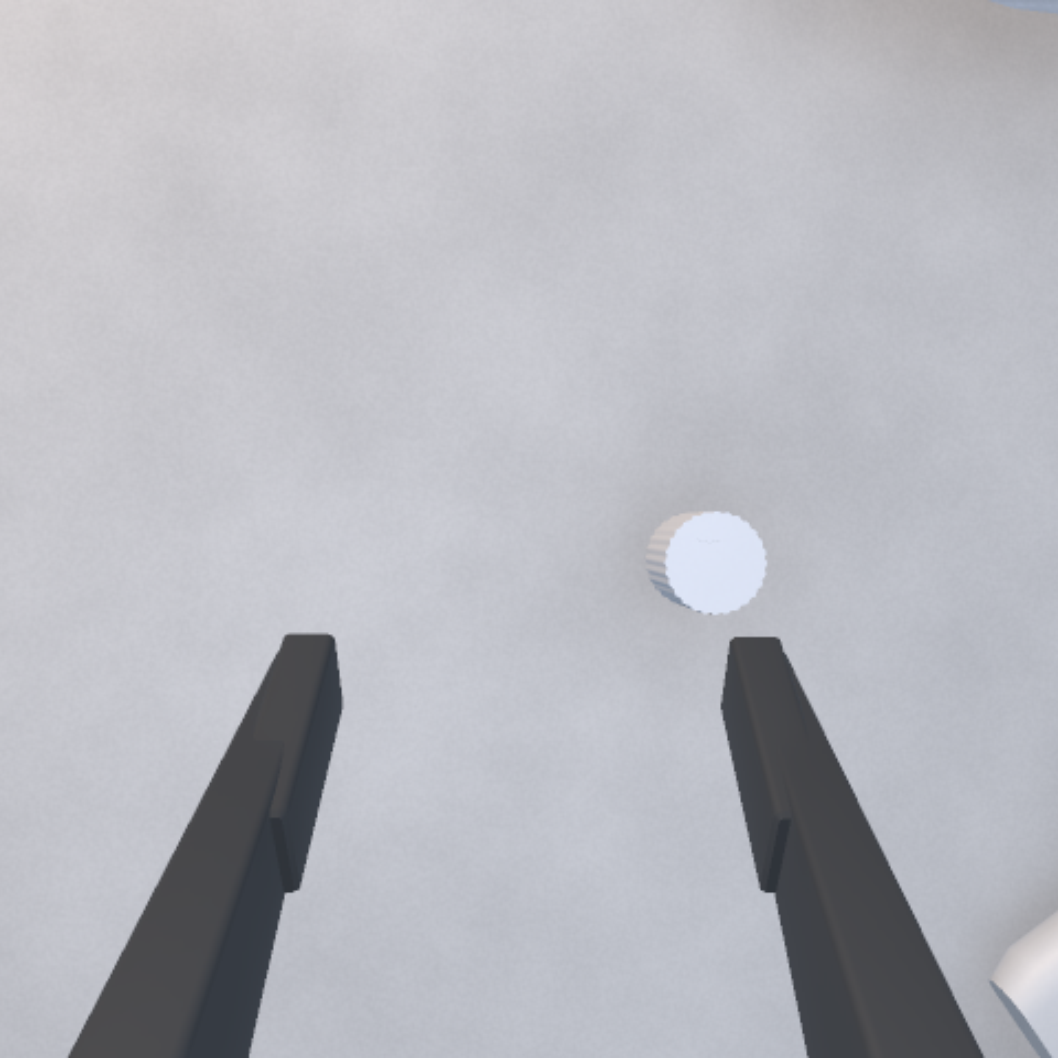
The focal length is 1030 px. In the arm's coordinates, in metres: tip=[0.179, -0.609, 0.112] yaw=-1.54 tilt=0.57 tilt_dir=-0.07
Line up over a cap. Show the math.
Cap: pixel (706, 560)
Going straight down, the gripper lands at: (515, 631)
Gap right in the picture: about 0.028 m
Gap up in the picture: about 0.012 m
Picture right, in the arm's axes = (cos(yaw), sin(yaw)) = (cos(-1.54), sin(-1.54)) = (0.031, -1.000)
Picture up, in the arm's axes = (-sin(yaw), cos(yaw)) = (1.000, 0.031)
Move = gap right * picture right + gap up * picture up = 0.028 * (0.031, -1.000) + 0.012 * (1.000, 0.031) = (0.013, -0.028) m
Target = tip + move = (0.179, -0.609) + (0.013, -0.028) = (0.192, -0.637) m
Distance to move = sqrt(0.013^2 + (-0.028)^2) = 0.031 m
Lined up to begin with (within 0.02 m)? 0.031 >= 0.02, so no
